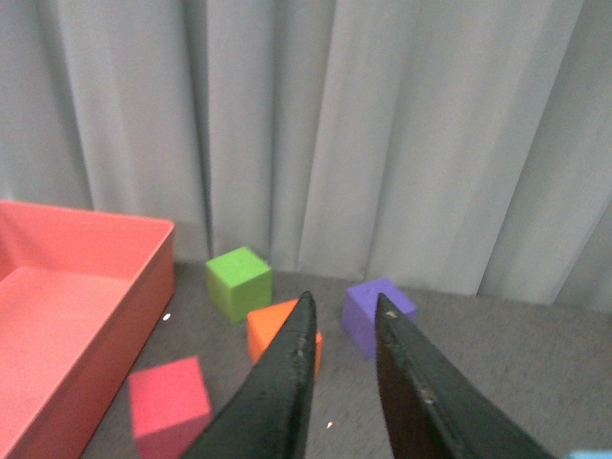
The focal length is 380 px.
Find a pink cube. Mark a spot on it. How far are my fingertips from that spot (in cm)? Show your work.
Where the fingertips would meet: pixel (344, 304), depth ≈ 10.2 cm
Pink cube: pixel (168, 394), depth ≈ 32.2 cm
Forward = object depth - fingertip depth = 32.2 - 10.2 = 22.0 cm
Right of the fingertips ≈ -12.6 cm
Down from the fingertips ≈ 11.7 cm
Distance = √(forward² + right² + down²) = √(22.0² + (-12.6)² + 11.7²) = 27.9 cm
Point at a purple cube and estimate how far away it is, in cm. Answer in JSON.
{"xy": [361, 296], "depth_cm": 43.9}
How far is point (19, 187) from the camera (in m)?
0.526
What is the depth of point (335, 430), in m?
0.363
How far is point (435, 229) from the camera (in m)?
0.519
